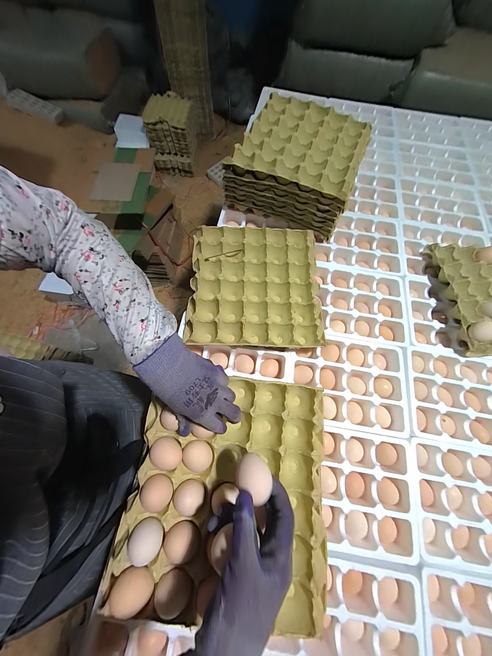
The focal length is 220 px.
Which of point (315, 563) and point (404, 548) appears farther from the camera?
point (404, 548)

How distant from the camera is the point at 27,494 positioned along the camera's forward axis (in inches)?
6.59

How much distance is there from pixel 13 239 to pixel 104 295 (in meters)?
0.087

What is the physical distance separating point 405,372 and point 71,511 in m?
0.594

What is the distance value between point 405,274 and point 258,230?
0.385 metres

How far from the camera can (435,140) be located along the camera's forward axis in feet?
2.471

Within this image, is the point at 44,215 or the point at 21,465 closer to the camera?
the point at 21,465

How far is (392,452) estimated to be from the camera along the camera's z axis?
1.393 feet

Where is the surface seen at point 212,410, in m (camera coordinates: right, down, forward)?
(-0.042, 0.105, 0.277)

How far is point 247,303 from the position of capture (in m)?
0.459

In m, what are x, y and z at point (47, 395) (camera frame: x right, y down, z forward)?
(-0.180, 0.061, 0.199)

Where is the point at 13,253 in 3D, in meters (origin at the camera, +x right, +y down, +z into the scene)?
(-0.230, -0.074, 0.218)

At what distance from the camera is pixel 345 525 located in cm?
39.8

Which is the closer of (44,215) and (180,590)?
(44,215)

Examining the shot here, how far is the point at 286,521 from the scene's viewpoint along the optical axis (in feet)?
0.763

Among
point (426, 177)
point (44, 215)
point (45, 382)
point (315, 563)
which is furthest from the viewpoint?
point (426, 177)

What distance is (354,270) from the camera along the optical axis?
1.796 feet

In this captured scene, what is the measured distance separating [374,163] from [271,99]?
0.382 meters

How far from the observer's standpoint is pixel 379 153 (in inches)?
27.76

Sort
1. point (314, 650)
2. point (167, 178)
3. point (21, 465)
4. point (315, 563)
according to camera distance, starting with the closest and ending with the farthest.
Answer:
point (21, 465), point (315, 563), point (314, 650), point (167, 178)

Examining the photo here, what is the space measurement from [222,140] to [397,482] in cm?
220.4

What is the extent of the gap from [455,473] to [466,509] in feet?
0.179

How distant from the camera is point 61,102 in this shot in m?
1.448
